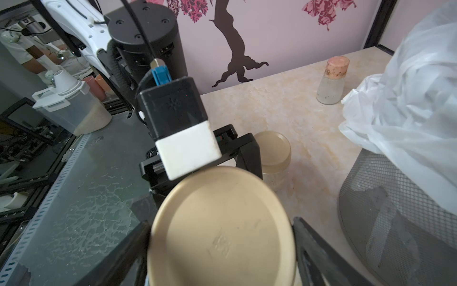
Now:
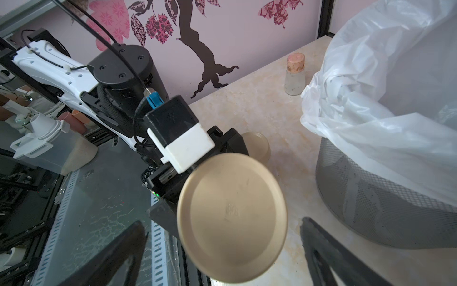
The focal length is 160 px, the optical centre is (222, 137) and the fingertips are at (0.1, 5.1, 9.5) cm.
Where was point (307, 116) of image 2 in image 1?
[352, 123]
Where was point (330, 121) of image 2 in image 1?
[395, 131]
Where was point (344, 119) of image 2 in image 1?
[425, 128]
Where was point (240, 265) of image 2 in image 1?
out of view
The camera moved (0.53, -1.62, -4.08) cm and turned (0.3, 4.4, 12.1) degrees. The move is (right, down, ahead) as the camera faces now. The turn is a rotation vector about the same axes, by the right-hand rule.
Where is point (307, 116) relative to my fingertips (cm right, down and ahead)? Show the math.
Match in image 1: (352, 123)
Lens distortion: small
Corrected for the turn = (352, 123) rotated by (-0.3, -4.4, -12.1) degrees = (327, 100)
Disparity in x = 327 - 307 = 20 px
Pixels from centre = 327 - 222 = 105 px
Depth = (focal length * move right - pixels from centre * move ahead) / disparity = (160 * 0.53 - 105 * (-4.08)) / 20 = (84.8 - (-428.4)) / 20 = 513.2 / 20 = 25.7 cm
Right of the camera: about 13.6 cm
Down from the camera: about -3.2 cm
From the fingertips = (right, down, depth) - fingertips = (13.6, -3.2, 25.7) - (0.1, 5.1, 9.5) = (13.5, -8.3, 16.2) cm
Between the fingers? no
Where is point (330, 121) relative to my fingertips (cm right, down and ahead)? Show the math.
Match in image 1: (395, 131)
Lens distortion: small
Corrected for the turn = (395, 131) rotated by (-0.3, -4.4, -12.1) degrees = (366, 100)
Disparity in x = 366 - 330 = 36 px
Pixels from centre = 366 - 222 = 144 px
Depth = (focal length * move right - pixels from centre * move ahead) / disparity = (160 * 0.53 - 144 * (-4.08)) / 36 = (84.8 - (-587.52)) / 36 = 672.32 / 36 = 18.7 cm
Right of the camera: about 12.6 cm
Down from the camera: about -1.7 cm
From the fingertips = (right, down, depth) - fingertips = (12.6, -1.7, 18.7) - (0.1, 5.1, 9.5) = (12.5, -6.8, 9.2) cm
Between the fingers? no
